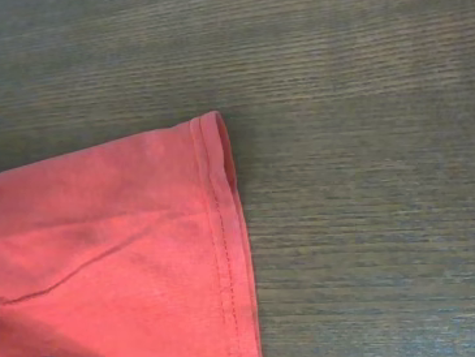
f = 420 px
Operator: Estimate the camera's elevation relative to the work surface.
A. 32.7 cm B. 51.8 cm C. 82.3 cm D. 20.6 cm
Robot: D
